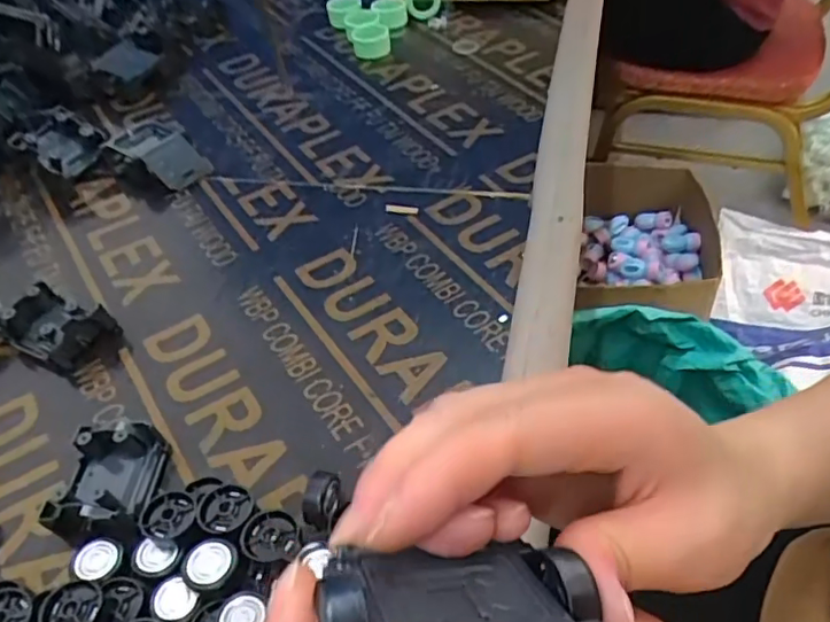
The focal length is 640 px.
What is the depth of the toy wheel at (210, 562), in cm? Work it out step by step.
Edges: (182, 564), (237, 564)
Real size ≈ 2.3 cm
Size in the image = 237 − 182 = 55 px
Distance from the camera = focal length × real size / size in the image = 640 × 2.3 / 55 = 26.8 cm
